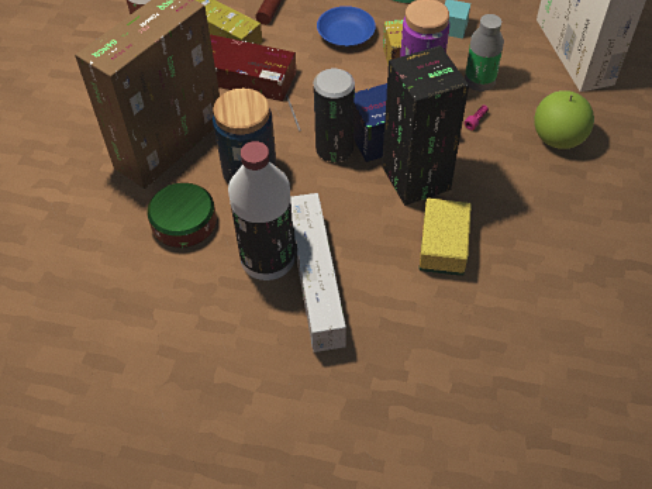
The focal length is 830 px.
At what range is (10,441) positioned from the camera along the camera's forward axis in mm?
931

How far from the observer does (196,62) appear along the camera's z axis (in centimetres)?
107.4

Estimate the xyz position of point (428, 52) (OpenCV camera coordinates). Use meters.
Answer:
(0.124, -0.231, 0.987)

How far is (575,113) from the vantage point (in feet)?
3.615

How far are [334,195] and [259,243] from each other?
180 mm

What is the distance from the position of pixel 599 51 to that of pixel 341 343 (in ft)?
1.872

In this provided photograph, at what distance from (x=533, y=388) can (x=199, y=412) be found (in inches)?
15.08

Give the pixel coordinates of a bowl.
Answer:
(345, 26)

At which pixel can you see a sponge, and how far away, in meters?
(445,237), 1.027 meters

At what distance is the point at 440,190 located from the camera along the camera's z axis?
43.73 inches

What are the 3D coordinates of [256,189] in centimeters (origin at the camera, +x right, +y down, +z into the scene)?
(-7.5, -6.1, 91.3)

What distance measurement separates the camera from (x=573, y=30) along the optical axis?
1.199 metres

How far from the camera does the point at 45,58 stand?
4.184 ft

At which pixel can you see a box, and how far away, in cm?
[317,275], 98.8 cm

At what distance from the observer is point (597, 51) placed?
1158 mm

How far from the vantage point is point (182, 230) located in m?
1.045
